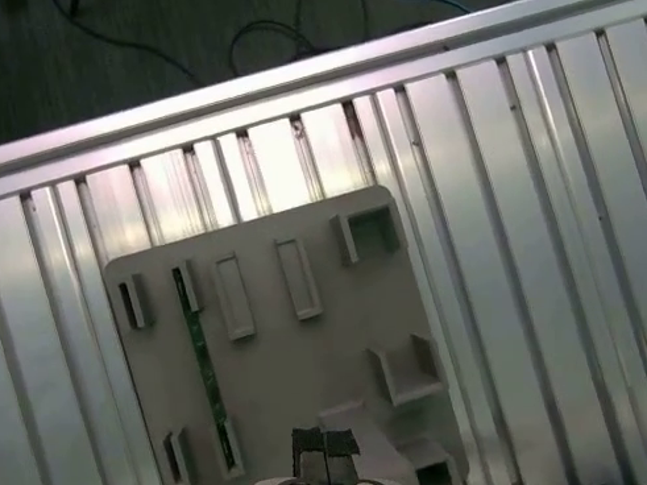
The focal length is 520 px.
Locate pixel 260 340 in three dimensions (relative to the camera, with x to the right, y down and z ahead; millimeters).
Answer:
(-44, 68, 357)

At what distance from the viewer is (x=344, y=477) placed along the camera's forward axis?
128 mm

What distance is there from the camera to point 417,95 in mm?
387

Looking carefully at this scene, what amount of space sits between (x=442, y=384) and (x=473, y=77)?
0.222m

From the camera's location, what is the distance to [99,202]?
36.0cm

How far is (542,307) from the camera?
0.387 meters

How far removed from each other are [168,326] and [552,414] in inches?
11.15

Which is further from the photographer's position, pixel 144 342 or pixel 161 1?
pixel 161 1

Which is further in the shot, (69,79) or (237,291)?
(69,79)

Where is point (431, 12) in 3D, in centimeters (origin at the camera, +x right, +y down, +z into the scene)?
(25.4, -54.5, 126.1)

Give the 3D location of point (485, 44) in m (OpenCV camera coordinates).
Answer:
(0.118, -0.146, 0.393)

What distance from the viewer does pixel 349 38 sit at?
1.232 metres

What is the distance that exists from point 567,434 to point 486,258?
0.455 feet

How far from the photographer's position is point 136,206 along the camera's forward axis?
36.2cm

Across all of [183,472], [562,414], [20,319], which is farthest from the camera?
[562,414]

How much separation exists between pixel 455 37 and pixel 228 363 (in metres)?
0.286

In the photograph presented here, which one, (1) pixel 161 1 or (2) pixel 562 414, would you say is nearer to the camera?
(2) pixel 562 414

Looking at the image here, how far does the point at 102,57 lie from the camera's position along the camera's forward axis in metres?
1.170

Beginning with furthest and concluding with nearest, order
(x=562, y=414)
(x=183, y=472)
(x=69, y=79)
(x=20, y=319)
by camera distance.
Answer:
(x=69, y=79)
(x=562, y=414)
(x=20, y=319)
(x=183, y=472)

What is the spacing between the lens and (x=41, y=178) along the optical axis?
13.97 inches

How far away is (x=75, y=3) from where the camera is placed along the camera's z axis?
1.162 metres

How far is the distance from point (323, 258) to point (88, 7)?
1121mm

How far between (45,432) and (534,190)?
1.276ft
